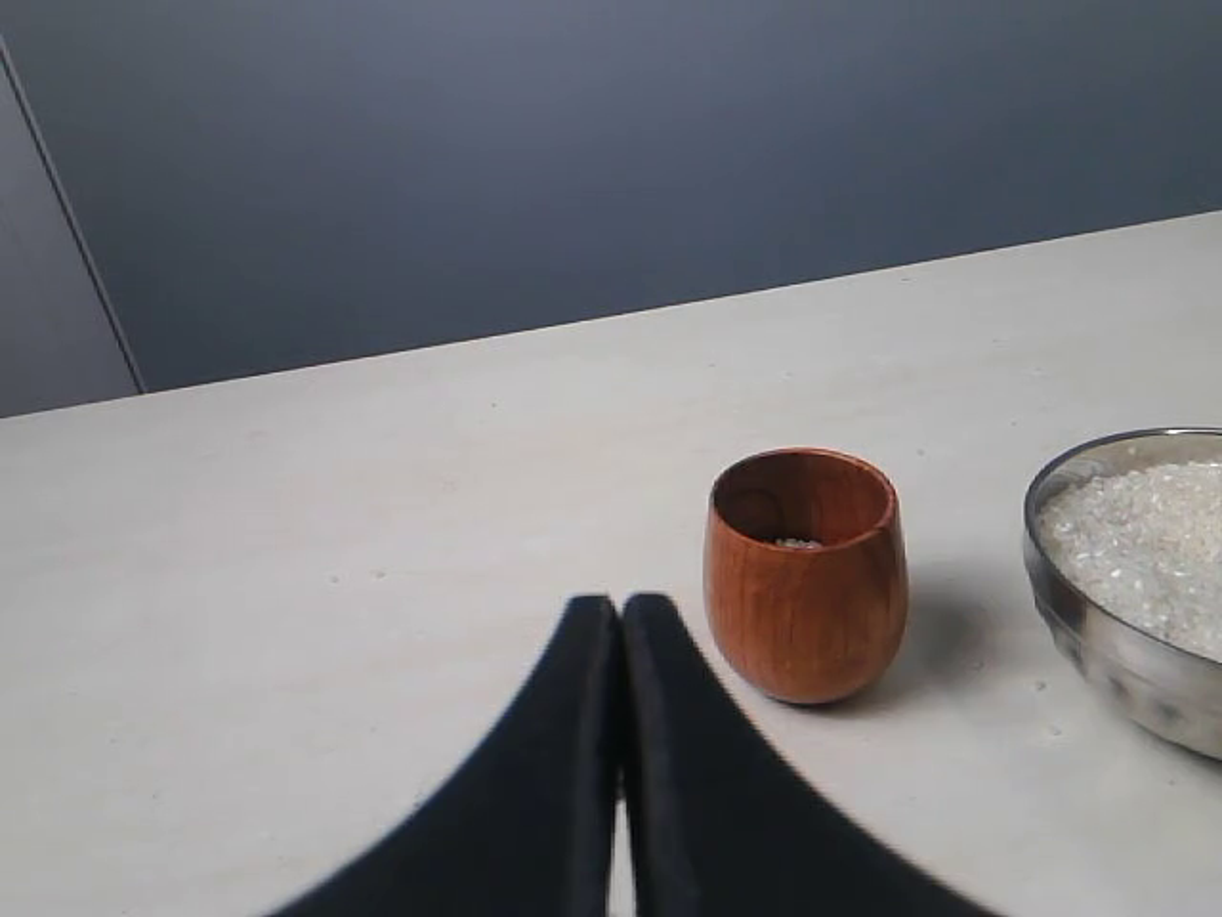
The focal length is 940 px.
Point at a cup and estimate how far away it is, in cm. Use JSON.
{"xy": [802, 575], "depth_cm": 31.7}
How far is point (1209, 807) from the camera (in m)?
0.305
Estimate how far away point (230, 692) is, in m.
0.404
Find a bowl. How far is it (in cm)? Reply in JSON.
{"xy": [1117, 648], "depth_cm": 29.3}
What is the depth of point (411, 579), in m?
0.459
